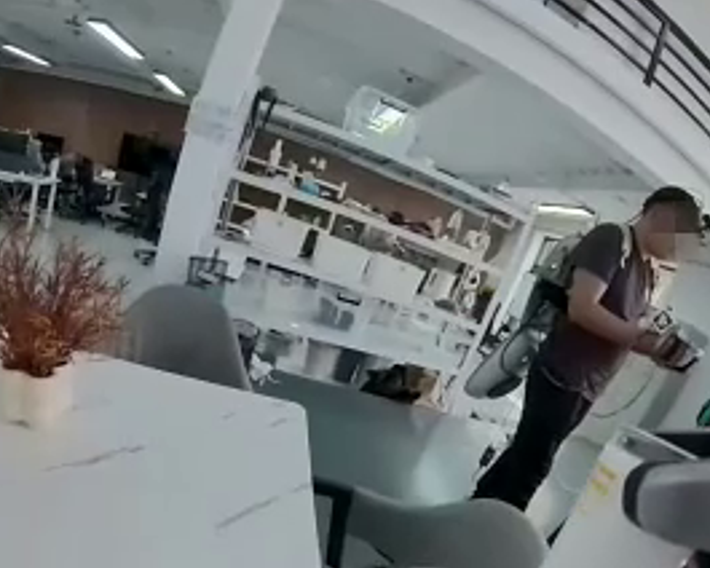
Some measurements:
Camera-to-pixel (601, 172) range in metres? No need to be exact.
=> The camera is separated from pixel (601, 172) by 3.8 meters.
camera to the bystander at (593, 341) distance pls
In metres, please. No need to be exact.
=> The bystander at (593, 341) has a depth from the camera of 1.3 meters.
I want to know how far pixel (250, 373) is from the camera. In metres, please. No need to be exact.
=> From the viewpoint of this photo, pixel (250, 373) is 2.4 meters away.
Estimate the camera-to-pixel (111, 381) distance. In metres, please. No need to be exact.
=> From the viewpoint of this photo, pixel (111, 381) is 0.6 meters away.
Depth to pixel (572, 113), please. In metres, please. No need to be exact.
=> Pixel (572, 113) is at a depth of 2.6 meters.
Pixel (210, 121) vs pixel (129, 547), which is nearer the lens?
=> In the depth comparison of pixel (210, 121) and pixel (129, 547), the closer one is pixel (129, 547).
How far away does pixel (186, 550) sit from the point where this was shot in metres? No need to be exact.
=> From the viewpoint of this photo, pixel (186, 550) is 0.4 meters away.
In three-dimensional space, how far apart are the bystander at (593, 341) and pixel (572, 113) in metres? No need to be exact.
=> The bystander at (593, 341) and pixel (572, 113) are 2.0 meters apart.
